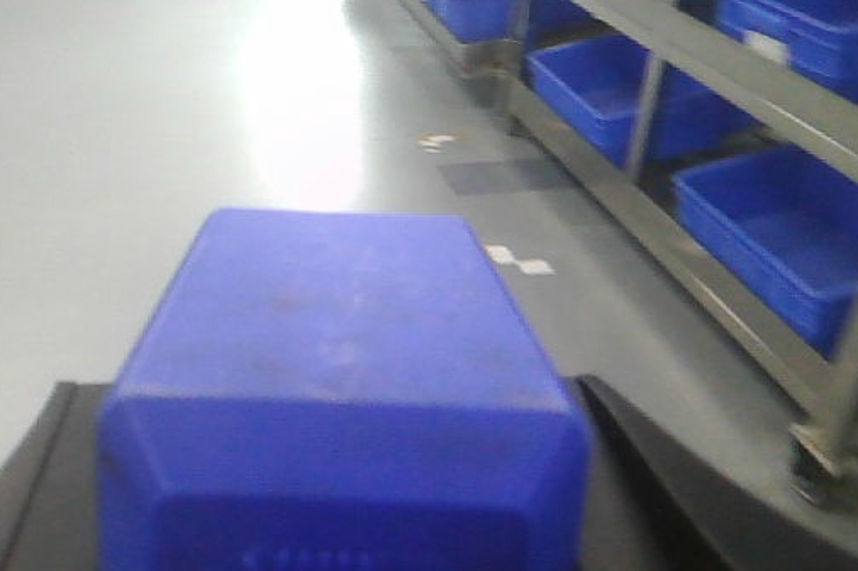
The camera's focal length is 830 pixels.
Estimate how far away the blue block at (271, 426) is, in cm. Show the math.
Physical size ≈ 4.4 cm
Opposite edges: (100, 426), (585, 426)
Size in the image = 585 − 100 = 485 px
Distance = focal length × physical size / size in the image = 830 × 4.4 / 485 = 7.5 cm
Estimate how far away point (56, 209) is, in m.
2.03
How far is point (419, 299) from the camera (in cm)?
9.7
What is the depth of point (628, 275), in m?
1.81
